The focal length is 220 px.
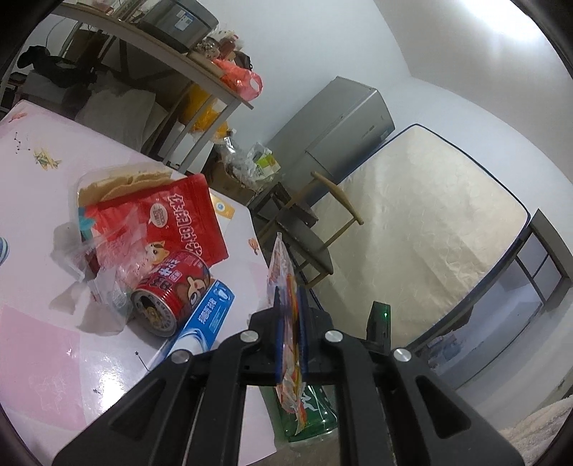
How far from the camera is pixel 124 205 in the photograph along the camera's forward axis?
0.217m

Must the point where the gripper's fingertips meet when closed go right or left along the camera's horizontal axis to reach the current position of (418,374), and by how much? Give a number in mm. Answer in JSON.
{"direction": "right", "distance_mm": 41}

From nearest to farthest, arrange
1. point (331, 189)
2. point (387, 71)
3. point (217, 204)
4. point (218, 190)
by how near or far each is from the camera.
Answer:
1. point (217, 204)
2. point (331, 189)
3. point (218, 190)
4. point (387, 71)

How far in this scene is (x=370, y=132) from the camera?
176.1 centimetres

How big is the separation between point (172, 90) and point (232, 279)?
4.920 ft

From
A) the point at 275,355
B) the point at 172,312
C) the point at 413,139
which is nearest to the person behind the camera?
the point at 275,355

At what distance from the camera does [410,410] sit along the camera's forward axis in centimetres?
3.9

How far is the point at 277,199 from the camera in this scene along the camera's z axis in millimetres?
1562

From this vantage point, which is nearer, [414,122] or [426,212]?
[426,212]

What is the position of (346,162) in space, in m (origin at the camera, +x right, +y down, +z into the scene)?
(0.561, -0.748, 1.931)

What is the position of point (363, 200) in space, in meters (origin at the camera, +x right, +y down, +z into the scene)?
(0.639, -0.344, 1.735)

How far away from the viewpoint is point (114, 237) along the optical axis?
0.188 metres

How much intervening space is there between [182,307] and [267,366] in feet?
0.527

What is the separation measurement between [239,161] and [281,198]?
1.397 ft

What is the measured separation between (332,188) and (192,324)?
122.2 centimetres

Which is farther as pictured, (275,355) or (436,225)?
(436,225)

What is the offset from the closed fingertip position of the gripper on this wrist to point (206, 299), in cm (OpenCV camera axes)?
(-9.2, 3.2, 10.3)

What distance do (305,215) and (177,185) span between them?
4.273 ft

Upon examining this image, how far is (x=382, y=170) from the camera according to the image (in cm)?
173.0

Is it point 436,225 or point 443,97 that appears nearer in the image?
point 436,225

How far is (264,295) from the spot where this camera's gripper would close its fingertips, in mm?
291

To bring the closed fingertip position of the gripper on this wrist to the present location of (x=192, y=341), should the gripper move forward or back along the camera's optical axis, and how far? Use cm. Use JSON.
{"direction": "forward", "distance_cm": 4.6}

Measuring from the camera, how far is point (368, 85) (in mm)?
1947

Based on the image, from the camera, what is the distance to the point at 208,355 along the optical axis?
69 millimetres

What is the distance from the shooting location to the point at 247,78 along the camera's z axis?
764 mm

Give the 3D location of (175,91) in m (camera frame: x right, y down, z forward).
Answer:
(-0.772, -1.038, 1.122)

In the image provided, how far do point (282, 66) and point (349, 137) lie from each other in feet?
3.103
